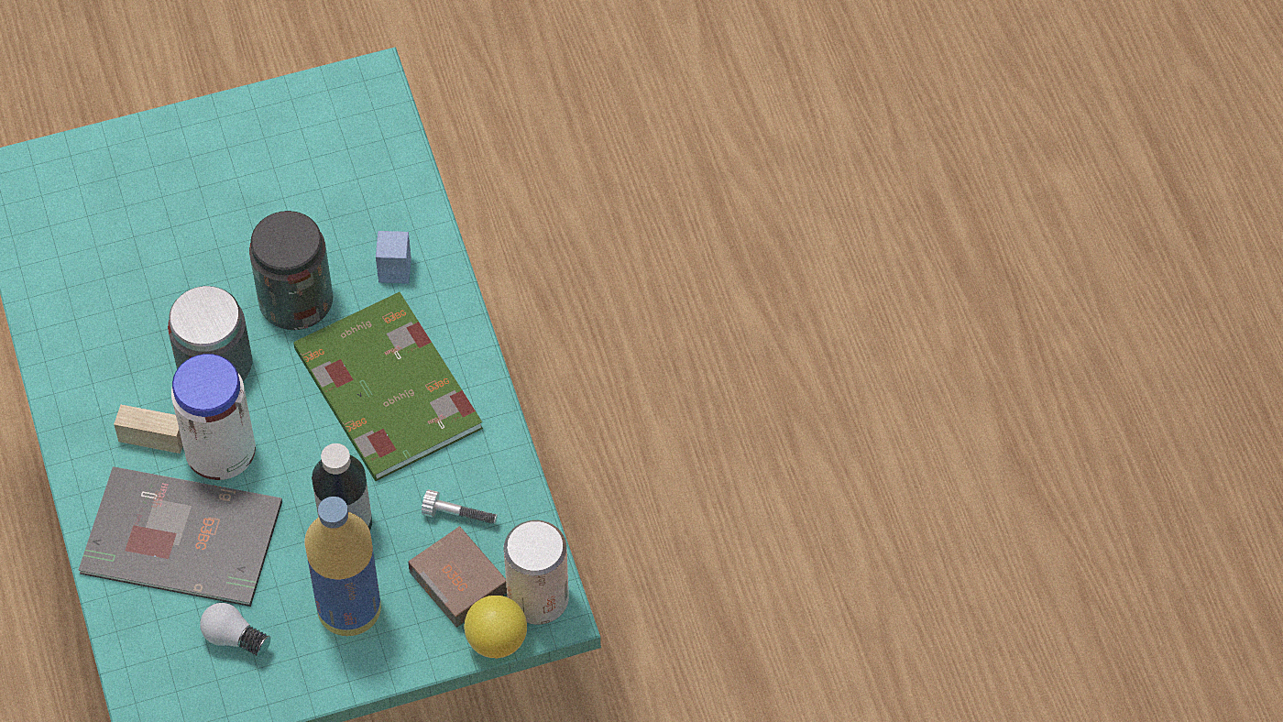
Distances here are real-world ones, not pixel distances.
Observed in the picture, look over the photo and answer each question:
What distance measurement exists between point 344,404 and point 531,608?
34.2 centimetres

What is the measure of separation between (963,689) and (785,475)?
382mm

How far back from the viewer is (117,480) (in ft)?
12.071

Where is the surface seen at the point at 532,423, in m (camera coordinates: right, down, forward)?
(-0.145, 0.084, 4.478)

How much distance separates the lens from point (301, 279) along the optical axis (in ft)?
12.138

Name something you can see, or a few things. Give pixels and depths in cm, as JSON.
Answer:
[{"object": "block", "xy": [148, 429], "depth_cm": 367.9}, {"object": "bulb", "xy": [232, 629], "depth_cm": 355.3}]

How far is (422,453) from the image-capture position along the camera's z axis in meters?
3.698

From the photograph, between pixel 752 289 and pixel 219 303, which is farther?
pixel 752 289

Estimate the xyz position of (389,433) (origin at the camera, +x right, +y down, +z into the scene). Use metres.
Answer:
(-0.279, 0.080, 3.703)

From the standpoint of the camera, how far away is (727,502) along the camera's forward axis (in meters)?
4.416

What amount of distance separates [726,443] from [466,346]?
2.499 ft

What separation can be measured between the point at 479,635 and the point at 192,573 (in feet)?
1.088

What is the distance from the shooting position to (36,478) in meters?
4.436

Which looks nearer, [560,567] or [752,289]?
[560,567]

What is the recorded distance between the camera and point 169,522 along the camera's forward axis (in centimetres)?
365.2

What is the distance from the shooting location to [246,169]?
3.903 metres

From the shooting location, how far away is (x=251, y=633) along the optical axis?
11.669ft
